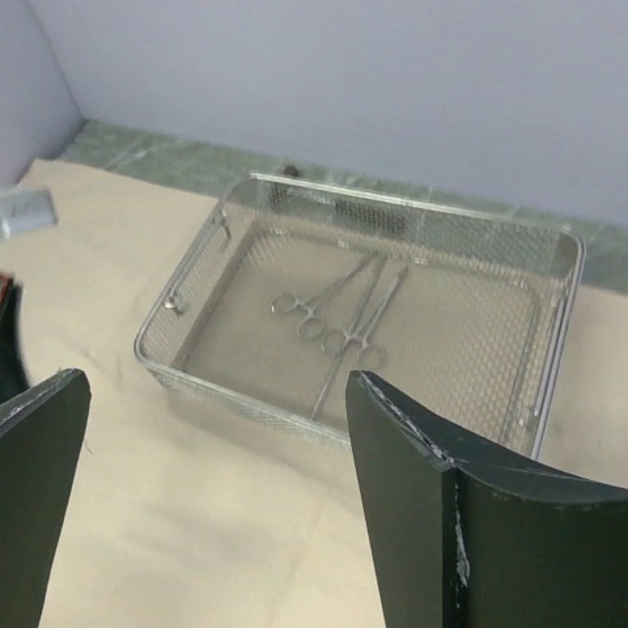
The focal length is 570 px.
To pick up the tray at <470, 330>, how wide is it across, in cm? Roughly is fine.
Probably around 35 cm.
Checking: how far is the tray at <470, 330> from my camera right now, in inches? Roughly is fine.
The depth is 21 in.
